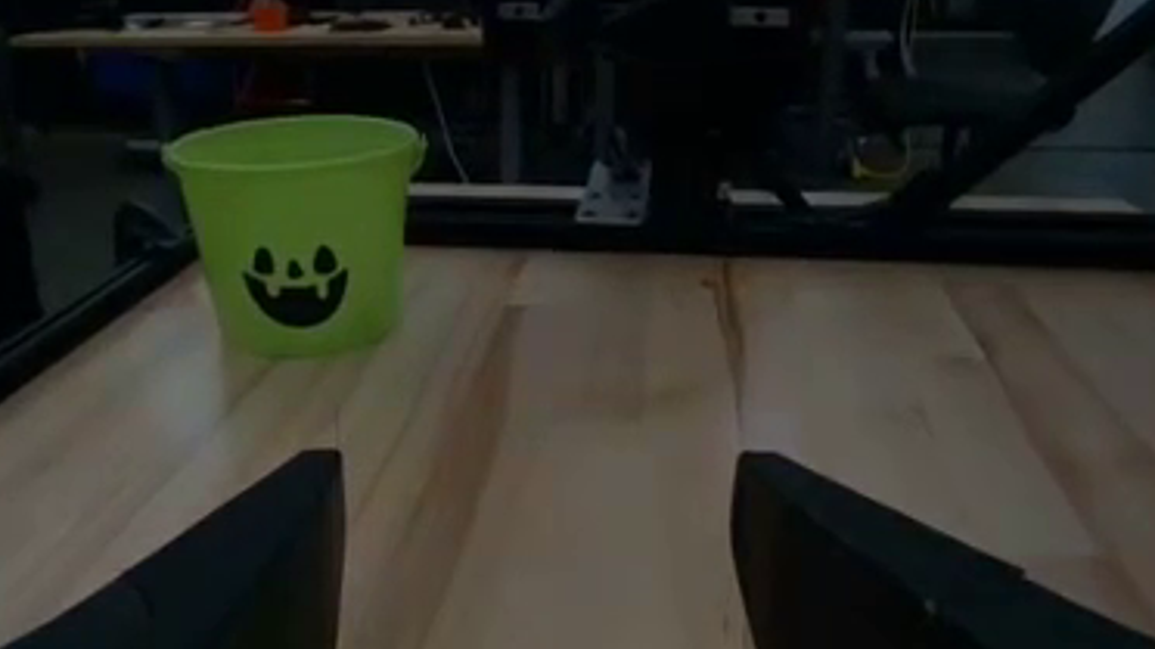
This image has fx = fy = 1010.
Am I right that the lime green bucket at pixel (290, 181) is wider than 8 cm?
yes

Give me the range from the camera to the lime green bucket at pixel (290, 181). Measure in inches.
about 21.4 in

